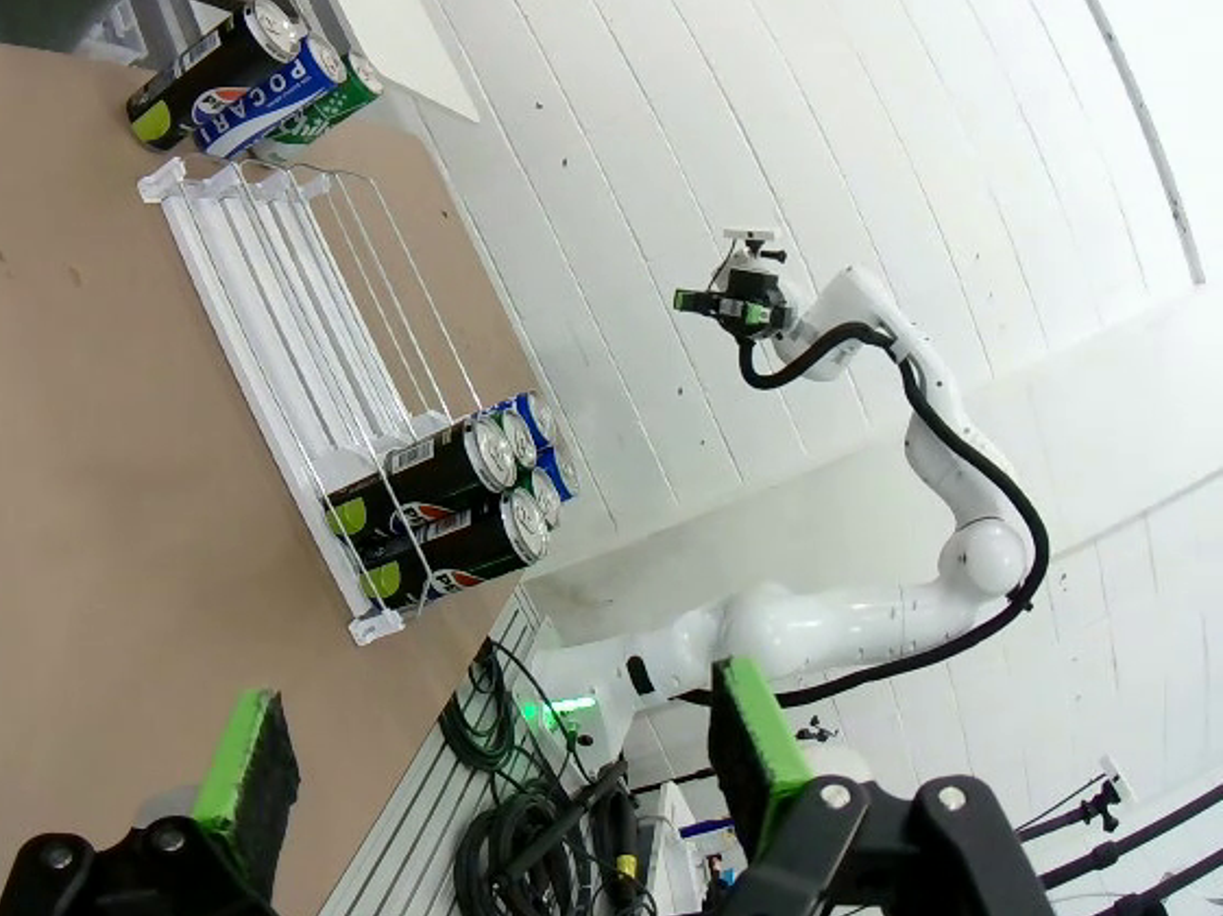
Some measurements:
**Question:** Must the white rack seen at [330, 408] go left or right to be in the horizontal centre of the picture?
**Answer:** right

**Question:** If the black can seen at [493, 539] had to go to where the white rack seen at [330, 408] is, what would the move be in the camera's left/right, up/down and forward/back directions?
**Answer:** 13.7 centimetres to the left, 9.3 centimetres up, 10.0 centimetres forward

